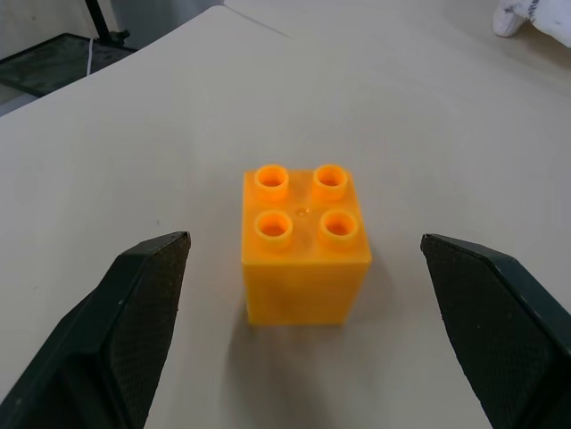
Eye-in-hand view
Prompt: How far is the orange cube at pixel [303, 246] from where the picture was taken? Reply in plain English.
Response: It's about 9.3 centimeters away.

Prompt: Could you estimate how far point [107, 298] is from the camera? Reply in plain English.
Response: 6.2 centimeters or so.

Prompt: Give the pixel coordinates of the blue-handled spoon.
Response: I don't see any blue-handled spoon in this image.

